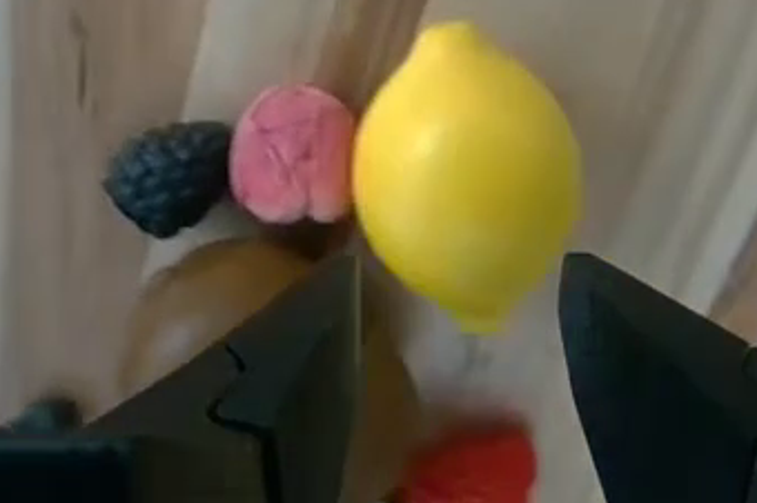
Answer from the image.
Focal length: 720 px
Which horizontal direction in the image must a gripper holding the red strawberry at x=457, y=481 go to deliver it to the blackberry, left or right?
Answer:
left
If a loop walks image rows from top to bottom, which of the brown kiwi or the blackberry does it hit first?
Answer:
the blackberry
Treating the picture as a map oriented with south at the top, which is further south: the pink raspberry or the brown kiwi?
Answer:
the pink raspberry
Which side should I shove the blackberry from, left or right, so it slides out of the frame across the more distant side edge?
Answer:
left
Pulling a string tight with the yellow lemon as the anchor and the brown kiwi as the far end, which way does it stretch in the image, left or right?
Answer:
left
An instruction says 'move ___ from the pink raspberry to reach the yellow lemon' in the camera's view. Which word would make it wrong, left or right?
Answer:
left
